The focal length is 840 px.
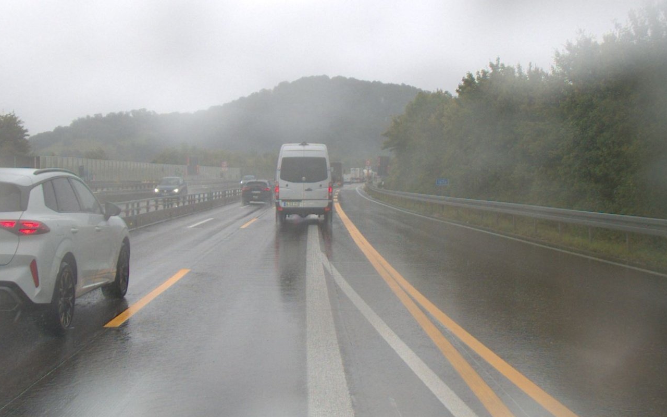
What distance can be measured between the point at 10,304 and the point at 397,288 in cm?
594

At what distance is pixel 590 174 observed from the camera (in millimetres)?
29764

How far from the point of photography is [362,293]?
1117 centimetres

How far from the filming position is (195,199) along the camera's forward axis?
38123 millimetres

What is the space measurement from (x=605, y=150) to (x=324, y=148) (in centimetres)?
910

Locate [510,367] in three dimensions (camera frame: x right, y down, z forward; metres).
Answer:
(1.44, 1.23, 6.94)

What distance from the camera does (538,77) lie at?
129 feet

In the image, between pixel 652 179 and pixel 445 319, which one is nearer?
pixel 445 319

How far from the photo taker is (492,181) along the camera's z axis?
41.3 metres

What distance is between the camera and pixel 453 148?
172ft

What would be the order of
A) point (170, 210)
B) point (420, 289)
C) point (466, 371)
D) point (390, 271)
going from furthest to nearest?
point (170, 210)
point (390, 271)
point (420, 289)
point (466, 371)

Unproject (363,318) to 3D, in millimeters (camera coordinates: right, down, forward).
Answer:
(324, 1133, 9186)

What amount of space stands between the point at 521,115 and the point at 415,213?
21.5 feet

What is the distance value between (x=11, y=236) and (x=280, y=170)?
20957 mm

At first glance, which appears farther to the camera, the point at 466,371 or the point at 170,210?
the point at 170,210

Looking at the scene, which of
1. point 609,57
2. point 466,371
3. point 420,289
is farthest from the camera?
point 609,57

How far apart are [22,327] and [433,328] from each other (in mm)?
3997

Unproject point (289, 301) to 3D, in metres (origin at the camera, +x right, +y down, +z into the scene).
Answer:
(-1.46, 2.91, 27.87)

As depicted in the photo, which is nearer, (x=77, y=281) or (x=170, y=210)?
(x=77, y=281)

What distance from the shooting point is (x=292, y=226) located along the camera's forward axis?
91.5 feet

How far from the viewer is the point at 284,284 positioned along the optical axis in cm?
2785

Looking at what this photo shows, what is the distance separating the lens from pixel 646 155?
23751mm

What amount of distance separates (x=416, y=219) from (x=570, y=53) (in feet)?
30.9
